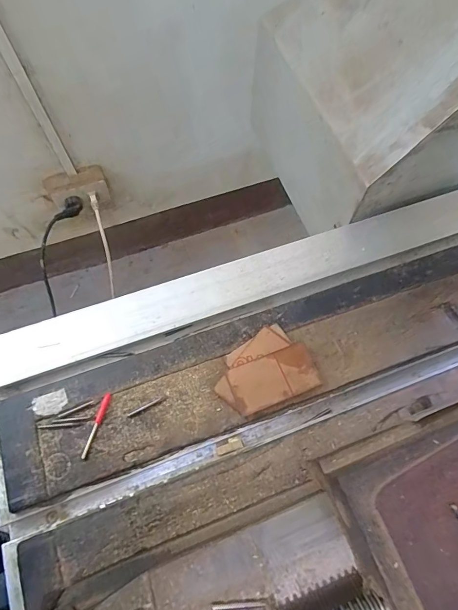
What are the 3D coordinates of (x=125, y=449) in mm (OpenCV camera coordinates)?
(-76, 108, 279)

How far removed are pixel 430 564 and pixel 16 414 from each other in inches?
10.93

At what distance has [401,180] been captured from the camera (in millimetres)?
352

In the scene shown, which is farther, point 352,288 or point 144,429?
point 352,288

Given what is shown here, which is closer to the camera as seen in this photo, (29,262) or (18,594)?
(18,594)

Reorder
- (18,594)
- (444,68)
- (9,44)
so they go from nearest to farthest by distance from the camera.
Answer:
(18,594)
(444,68)
(9,44)

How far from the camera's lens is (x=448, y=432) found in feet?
0.627

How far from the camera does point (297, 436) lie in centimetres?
28.5

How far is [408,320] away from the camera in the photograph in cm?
32.5

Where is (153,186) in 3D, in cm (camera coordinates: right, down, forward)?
(-20.0, -31.1, 101.0)

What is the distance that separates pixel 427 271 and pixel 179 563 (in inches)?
11.90

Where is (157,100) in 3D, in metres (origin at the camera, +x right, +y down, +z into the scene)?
(-0.155, -0.441, 0.828)

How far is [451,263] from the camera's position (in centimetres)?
34.7

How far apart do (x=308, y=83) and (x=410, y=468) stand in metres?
0.371

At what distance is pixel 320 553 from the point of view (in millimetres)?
201

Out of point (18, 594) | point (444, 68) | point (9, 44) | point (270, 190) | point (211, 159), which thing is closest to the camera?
point (18, 594)

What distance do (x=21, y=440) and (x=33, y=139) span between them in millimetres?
673

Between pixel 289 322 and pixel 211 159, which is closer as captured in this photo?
pixel 289 322

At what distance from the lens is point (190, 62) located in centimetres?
76.9

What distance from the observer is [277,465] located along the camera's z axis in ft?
0.909

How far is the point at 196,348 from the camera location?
30.9 centimetres

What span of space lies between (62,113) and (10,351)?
60.9 cm

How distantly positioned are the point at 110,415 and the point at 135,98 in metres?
0.745
